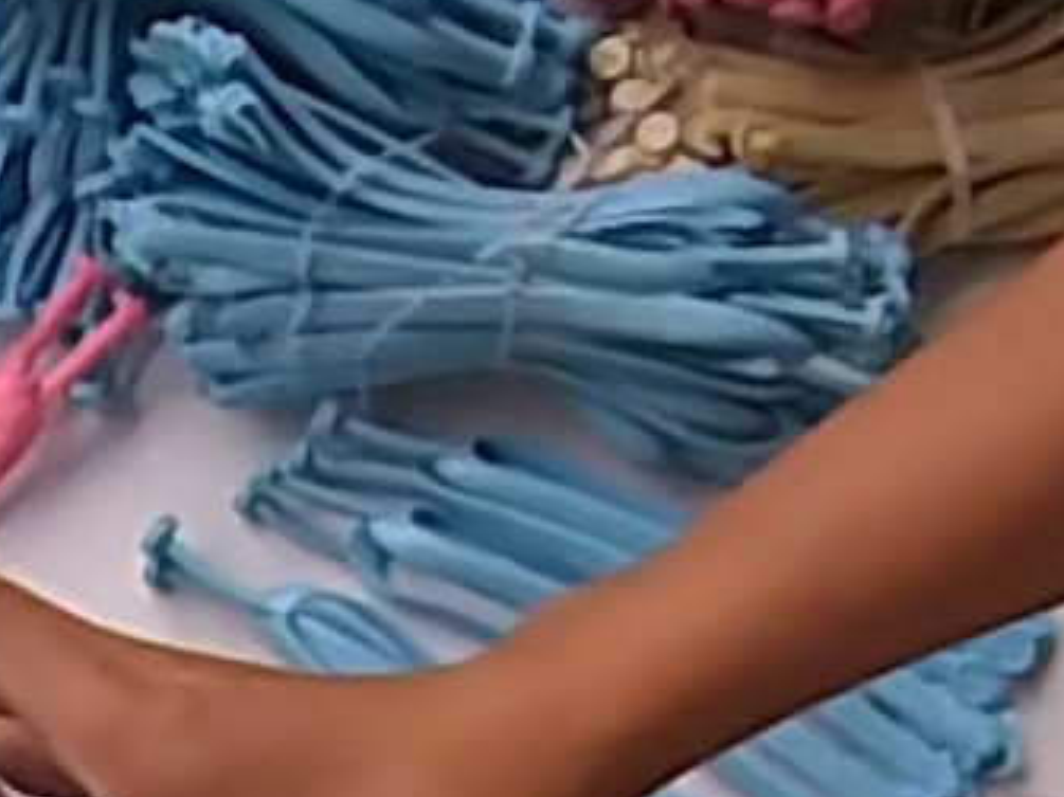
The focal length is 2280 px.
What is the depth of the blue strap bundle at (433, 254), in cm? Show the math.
Edges: (104, 167), (873, 382)
Physical span ≈ 21.1 cm
Span in the image = sqrt((873 - 104)^2 + (382 - 167)^2) = 798 px
Depth = focal length * physical span / span in the image = 2280 * 21.1 / 798 = 60.3 cm
